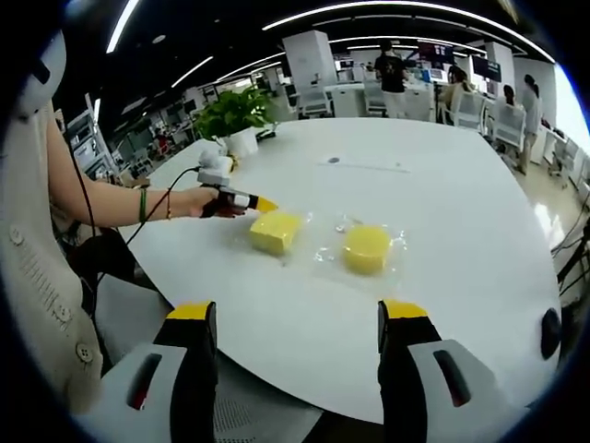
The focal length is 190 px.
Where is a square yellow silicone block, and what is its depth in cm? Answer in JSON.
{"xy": [275, 230], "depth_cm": 37.0}
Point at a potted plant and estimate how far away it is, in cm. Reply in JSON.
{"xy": [235, 115], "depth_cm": 68.0}
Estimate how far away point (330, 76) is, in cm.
441.0
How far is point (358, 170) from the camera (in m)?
0.539
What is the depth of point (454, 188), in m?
0.382
